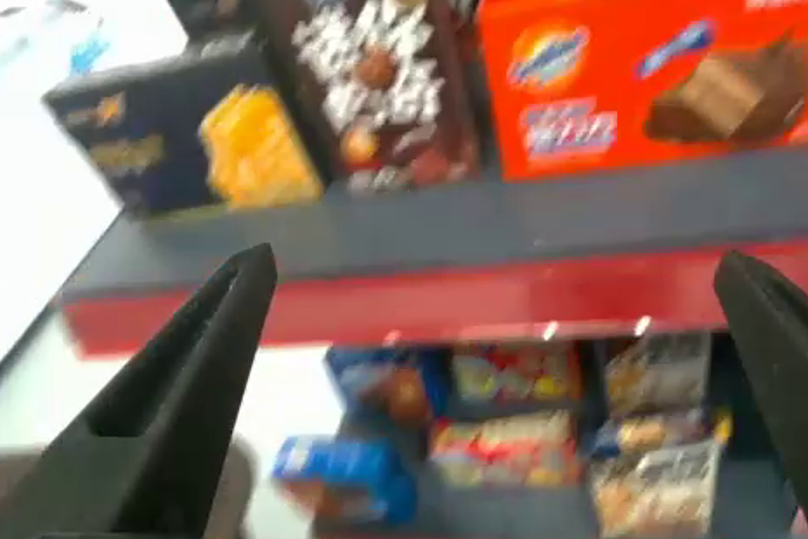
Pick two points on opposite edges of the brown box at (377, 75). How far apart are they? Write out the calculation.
Actual span ≈ 9.7 cm
Endpoints: (294, 91), (458, 60)
Apparent span = sqrt((458 - 294)^2 + (91 - 60)^2) = 167 px
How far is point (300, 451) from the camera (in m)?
0.617
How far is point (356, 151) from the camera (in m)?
0.351
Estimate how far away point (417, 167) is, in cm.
35.3
